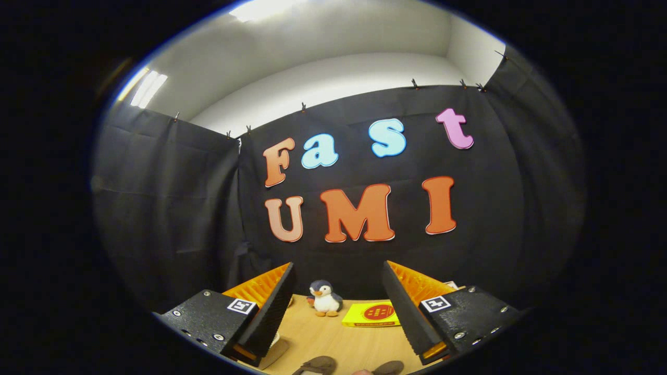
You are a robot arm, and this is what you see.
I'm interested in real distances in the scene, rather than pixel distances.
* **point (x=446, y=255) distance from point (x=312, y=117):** 132.7 centimeters.
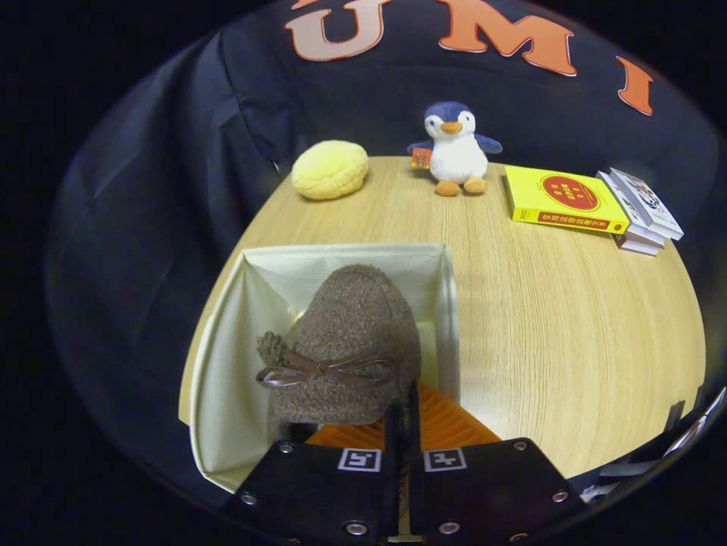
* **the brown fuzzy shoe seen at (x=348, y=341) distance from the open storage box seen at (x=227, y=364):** 14.6 centimeters.
